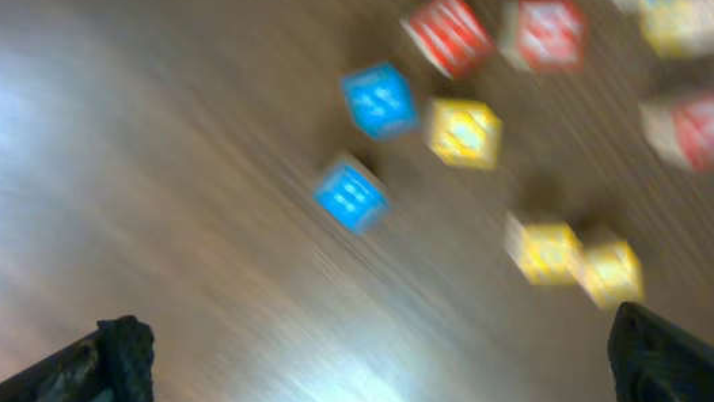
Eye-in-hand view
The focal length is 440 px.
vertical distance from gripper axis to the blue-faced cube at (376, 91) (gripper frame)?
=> You need 0.9 centimeters up.
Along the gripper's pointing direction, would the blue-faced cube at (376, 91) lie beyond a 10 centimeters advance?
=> Yes
